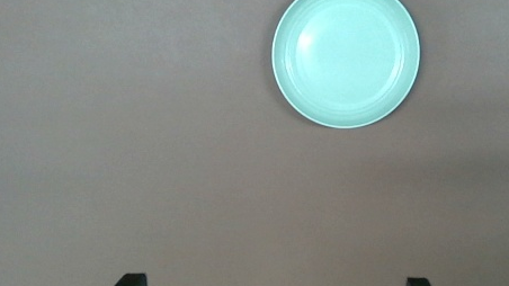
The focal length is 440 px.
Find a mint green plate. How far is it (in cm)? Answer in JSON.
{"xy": [345, 47], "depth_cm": 61.1}
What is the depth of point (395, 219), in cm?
65.7
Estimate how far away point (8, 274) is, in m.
0.686
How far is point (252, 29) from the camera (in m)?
0.614
